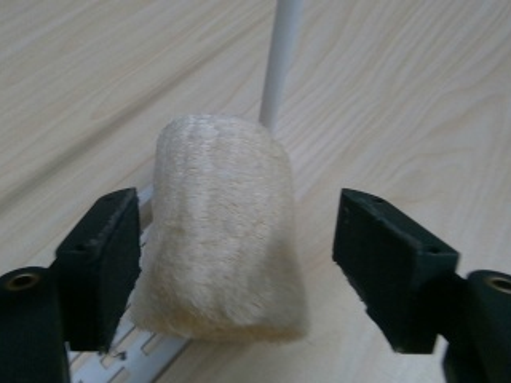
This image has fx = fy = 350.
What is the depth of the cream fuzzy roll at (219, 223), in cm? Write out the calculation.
True size ≈ 8.1 cm
Edges: (219, 115), (219, 340)
Apparent size = 340 - 115 = 225 px
Depth = focal length * true size / apparent size = 350 * 8.1 / 225 = 12.6 cm
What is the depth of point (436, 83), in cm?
23.4
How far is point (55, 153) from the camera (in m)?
0.21
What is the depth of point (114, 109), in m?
0.22
